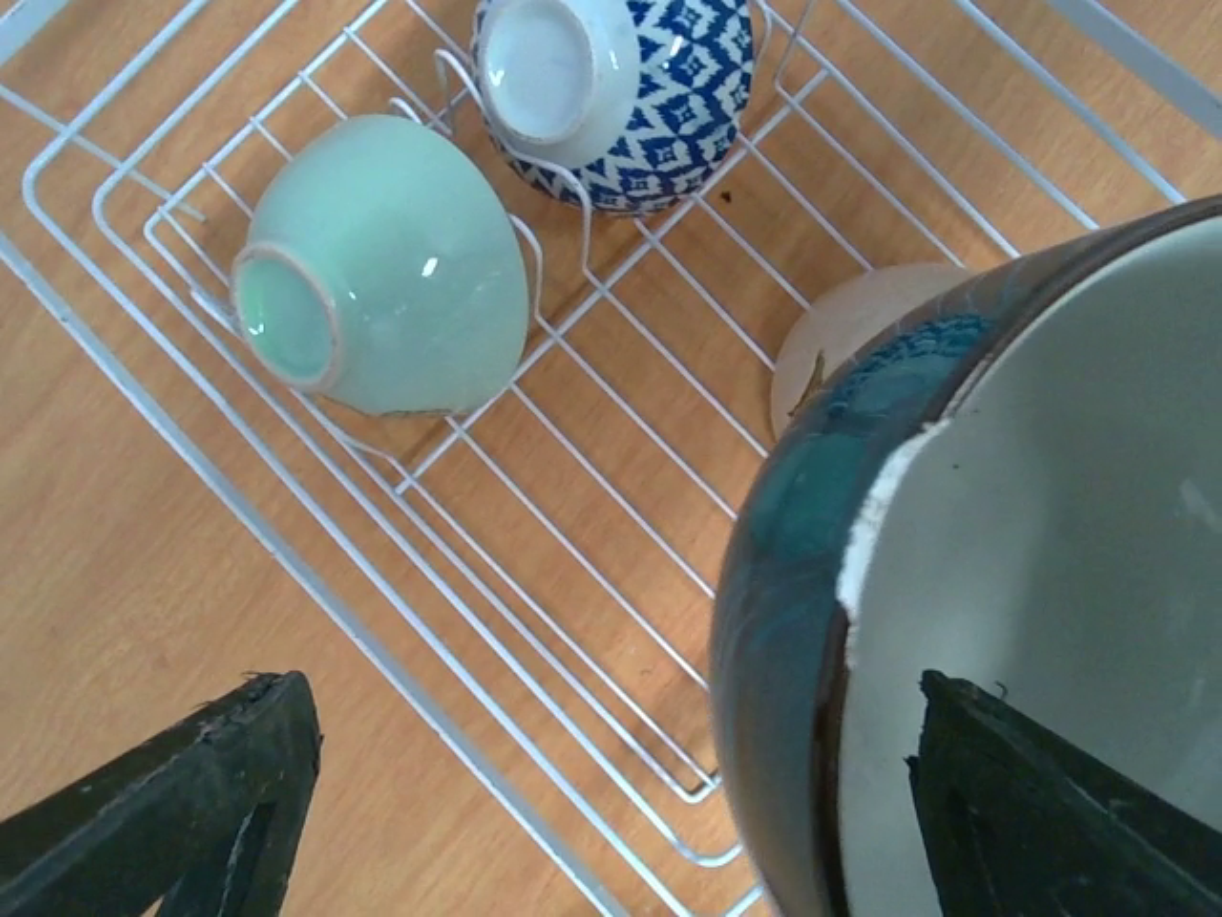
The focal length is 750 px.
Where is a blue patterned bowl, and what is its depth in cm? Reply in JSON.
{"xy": [625, 94], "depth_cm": 25.8}
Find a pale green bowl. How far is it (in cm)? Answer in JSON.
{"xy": [379, 287], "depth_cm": 24.8}
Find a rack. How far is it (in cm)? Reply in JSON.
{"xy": [659, 319], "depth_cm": 34.7}
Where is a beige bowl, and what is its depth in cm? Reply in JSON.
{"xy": [863, 306], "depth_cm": 28.8}
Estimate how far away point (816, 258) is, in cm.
34.4
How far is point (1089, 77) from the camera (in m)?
0.342
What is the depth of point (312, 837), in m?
0.342
